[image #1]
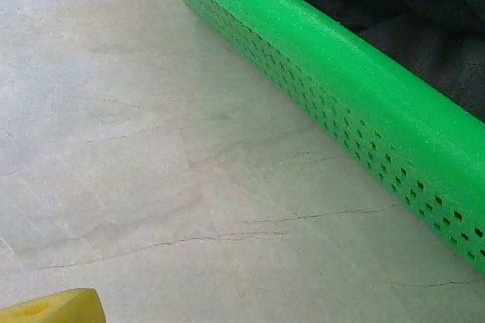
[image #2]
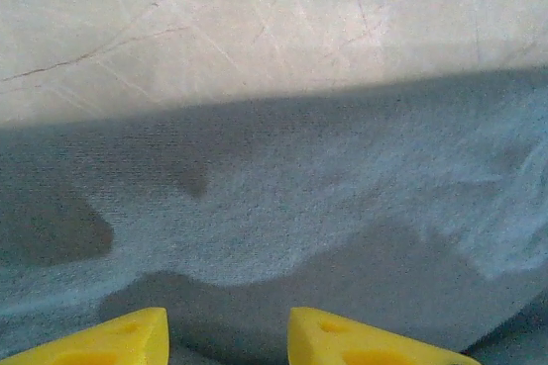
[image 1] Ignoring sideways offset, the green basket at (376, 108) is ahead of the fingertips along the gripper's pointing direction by 2.2 centimetres.
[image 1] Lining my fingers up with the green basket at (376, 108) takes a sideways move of 1.9 centimetres right.
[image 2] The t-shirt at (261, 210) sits 12.1 centimetres from the camera.
